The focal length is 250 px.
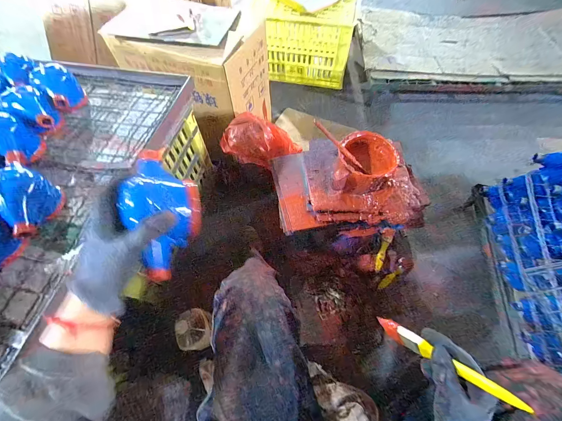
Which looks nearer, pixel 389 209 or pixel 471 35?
pixel 389 209

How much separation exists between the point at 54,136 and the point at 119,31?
439mm

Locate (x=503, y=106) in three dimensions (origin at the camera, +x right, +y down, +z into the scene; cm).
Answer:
(82.7, -38.7, 92.1)

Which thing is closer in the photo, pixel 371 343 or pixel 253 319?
pixel 253 319

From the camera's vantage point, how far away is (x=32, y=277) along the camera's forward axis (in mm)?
420

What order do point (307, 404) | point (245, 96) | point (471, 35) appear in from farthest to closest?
1. point (471, 35)
2. point (245, 96)
3. point (307, 404)

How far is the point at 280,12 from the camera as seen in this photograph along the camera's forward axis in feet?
3.625

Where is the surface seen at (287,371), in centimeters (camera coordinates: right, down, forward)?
(0.9, 25.1, 38.7)

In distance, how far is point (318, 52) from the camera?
1.160 metres

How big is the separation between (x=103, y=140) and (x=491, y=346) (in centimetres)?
116.8

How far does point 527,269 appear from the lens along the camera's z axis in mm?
646

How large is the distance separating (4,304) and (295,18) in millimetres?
1297

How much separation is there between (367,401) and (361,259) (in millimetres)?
391

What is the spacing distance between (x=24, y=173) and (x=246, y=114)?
1.890 ft

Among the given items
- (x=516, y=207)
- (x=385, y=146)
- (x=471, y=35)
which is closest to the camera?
(x=385, y=146)

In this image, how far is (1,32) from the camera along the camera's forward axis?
1.597 metres

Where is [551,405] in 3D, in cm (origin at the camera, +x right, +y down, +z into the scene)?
(36.8, 26.6, 33.8)

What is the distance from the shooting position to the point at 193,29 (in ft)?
2.393

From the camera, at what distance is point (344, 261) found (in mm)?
813

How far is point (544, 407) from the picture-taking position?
339mm

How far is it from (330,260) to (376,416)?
42.6 centimetres

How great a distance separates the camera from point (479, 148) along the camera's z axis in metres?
1.037

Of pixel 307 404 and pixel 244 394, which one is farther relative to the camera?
pixel 307 404
